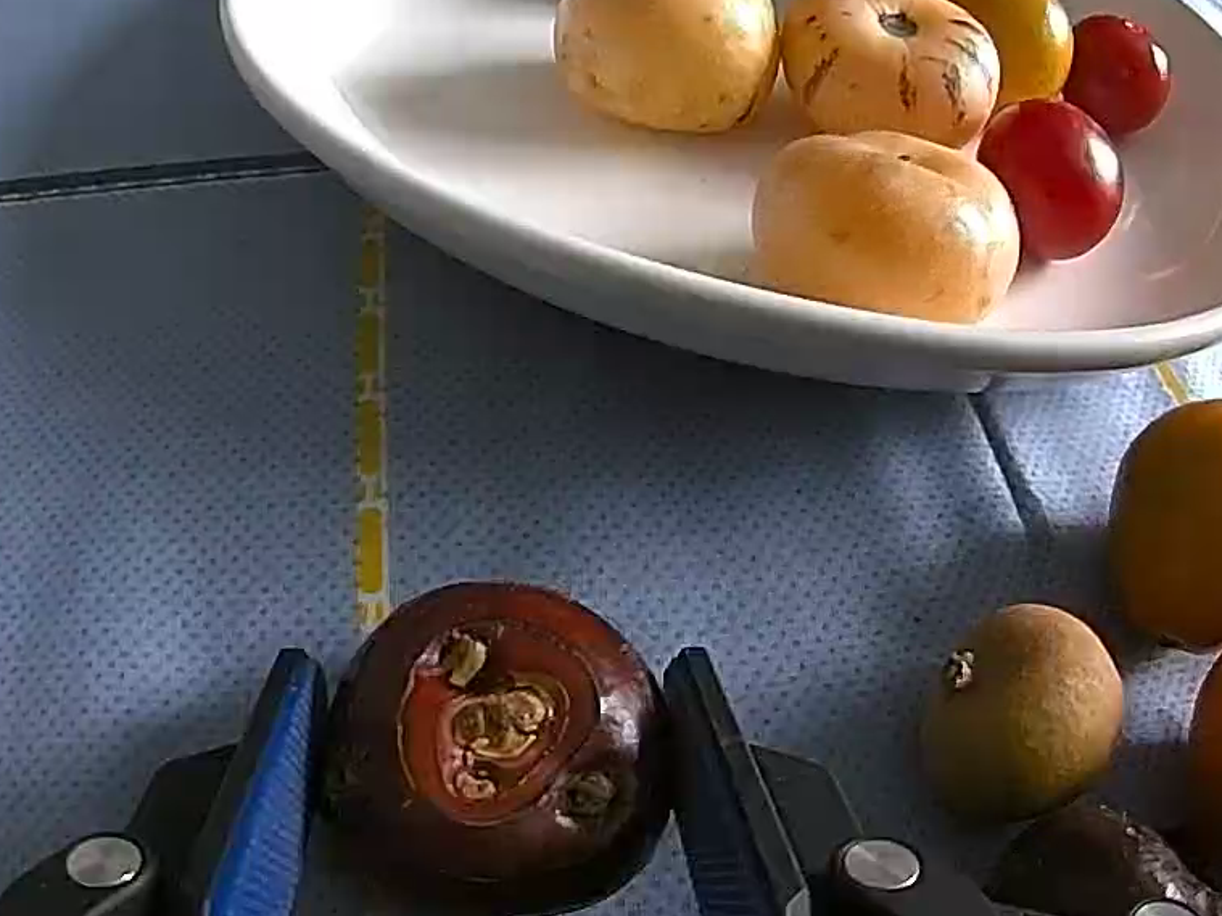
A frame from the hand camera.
1. How wide is the dark brown fruit at (495, 755) where the fingers would close on it? Roughly is fine. Say it as you would aloud.
four centimetres
2. Estimate depth: the white plate. Roughly is fine. Say it as you would aloud.
twenty-three centimetres
3. I'd like to know which is nearer the camera: the red tomato at (1050, 153) or the dark brown fruit at (495, 755).
the dark brown fruit
